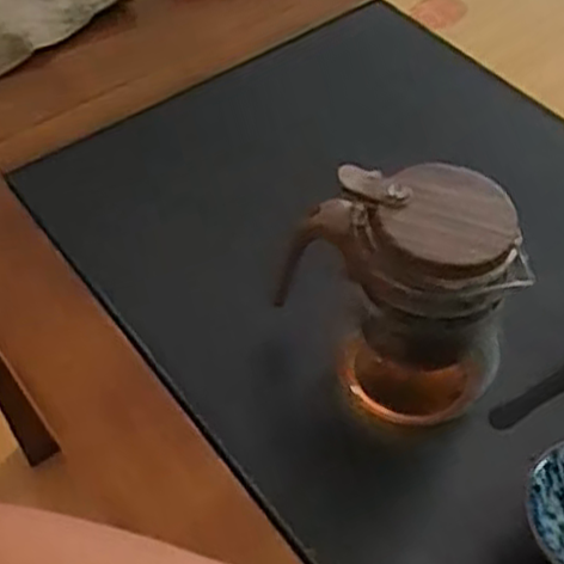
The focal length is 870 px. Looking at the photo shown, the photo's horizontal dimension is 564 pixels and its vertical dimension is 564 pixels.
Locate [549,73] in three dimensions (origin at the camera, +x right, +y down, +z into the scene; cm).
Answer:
(21.2, -16.5, 67.7)

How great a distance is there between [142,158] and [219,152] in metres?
0.06

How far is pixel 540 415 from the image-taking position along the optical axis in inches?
19.96

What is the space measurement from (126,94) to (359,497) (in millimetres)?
357

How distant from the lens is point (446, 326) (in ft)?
1.40

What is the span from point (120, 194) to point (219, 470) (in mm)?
315

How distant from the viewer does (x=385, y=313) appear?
0.43m

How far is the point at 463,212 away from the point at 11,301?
0.31 m

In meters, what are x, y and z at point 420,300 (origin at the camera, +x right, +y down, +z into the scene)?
(0.065, 0.009, 0.411)

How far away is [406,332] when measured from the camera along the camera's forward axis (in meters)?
0.44

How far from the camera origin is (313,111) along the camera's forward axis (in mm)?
727

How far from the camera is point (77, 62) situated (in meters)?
0.70

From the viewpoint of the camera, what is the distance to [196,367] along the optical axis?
58.1cm

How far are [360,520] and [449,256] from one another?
0.579ft

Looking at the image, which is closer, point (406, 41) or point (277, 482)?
point (277, 482)

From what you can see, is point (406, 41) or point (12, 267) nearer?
point (12, 267)

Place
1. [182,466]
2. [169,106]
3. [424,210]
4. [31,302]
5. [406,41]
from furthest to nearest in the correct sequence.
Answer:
[406,41] > [169,106] > [31,302] > [182,466] > [424,210]

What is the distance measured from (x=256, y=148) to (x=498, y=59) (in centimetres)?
21.4

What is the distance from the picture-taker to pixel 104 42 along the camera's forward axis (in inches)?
28.21

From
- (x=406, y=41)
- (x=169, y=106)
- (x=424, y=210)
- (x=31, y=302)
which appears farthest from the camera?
(x=406, y=41)

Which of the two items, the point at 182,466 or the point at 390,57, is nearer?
the point at 182,466

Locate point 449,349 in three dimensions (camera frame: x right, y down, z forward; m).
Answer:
(0.087, 0.035, 0.448)

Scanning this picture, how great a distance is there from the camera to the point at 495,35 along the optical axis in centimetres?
71.9
